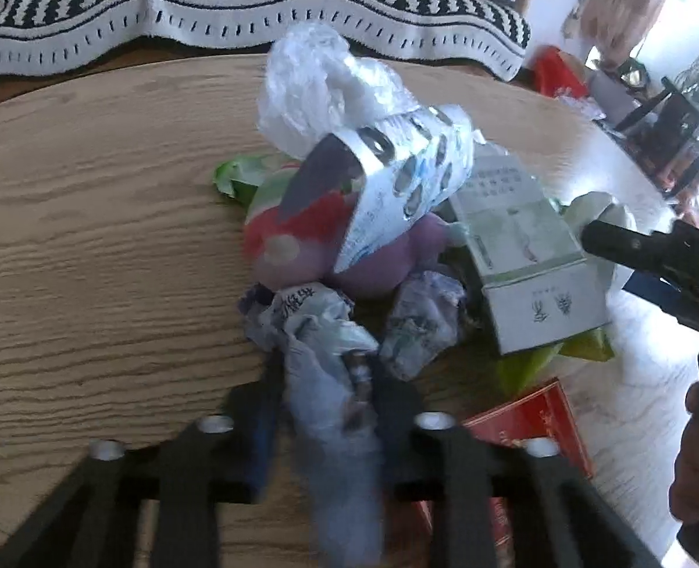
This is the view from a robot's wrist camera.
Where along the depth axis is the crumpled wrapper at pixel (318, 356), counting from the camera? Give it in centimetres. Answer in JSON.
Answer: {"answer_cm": 10.8}
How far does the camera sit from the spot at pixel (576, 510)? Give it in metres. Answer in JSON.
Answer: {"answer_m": 0.051}
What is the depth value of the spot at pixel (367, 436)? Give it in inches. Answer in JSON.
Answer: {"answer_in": 3.6}
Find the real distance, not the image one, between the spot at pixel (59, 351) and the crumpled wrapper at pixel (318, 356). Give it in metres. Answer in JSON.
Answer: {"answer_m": 0.124}
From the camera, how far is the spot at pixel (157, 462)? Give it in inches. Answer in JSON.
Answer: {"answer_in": 2.6}
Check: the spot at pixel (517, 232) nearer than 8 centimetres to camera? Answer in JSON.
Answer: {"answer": false}
